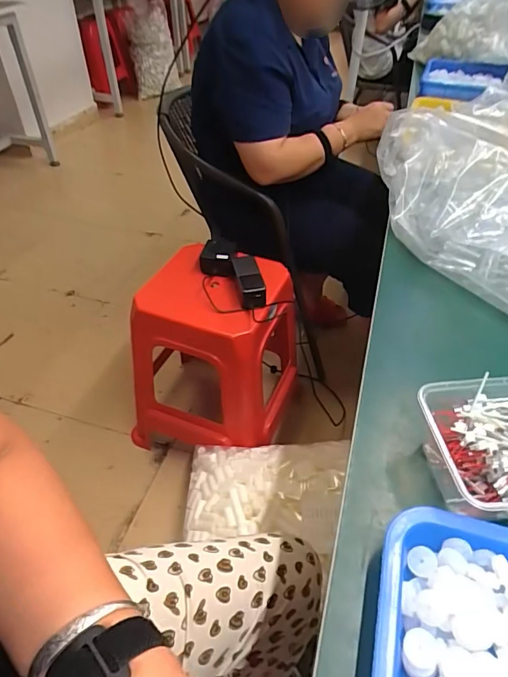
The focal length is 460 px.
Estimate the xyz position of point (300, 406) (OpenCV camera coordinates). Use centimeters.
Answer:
(13.3, 19.3, 129.6)

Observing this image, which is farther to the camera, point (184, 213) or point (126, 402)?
point (184, 213)

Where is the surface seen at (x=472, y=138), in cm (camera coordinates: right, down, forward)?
(31.3, -28.7, 65.3)

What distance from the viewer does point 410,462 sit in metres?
0.426

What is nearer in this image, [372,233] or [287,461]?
[287,461]

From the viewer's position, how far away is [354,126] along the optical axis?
118.4 centimetres

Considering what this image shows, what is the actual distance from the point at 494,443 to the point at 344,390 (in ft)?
4.420

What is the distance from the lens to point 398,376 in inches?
19.79

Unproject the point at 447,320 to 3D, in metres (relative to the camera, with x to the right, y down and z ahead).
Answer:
(0.245, -0.023, 0.577)

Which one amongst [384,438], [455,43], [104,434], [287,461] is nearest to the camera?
[384,438]

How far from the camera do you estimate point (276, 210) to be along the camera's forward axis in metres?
1.167

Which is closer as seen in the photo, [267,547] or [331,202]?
[267,547]

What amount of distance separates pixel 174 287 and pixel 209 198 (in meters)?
0.343

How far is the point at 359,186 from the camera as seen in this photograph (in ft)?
4.009

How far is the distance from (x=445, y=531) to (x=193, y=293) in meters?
0.764

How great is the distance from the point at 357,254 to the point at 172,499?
0.827 m

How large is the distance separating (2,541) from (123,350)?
1.408 meters

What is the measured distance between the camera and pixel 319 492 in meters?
0.909

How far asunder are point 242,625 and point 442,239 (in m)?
0.547

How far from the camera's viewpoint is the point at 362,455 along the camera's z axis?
42.5 cm

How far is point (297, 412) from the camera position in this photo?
127.6 centimetres

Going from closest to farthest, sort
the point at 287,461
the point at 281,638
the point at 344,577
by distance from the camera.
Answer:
the point at 344,577, the point at 281,638, the point at 287,461

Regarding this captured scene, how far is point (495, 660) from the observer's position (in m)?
0.283
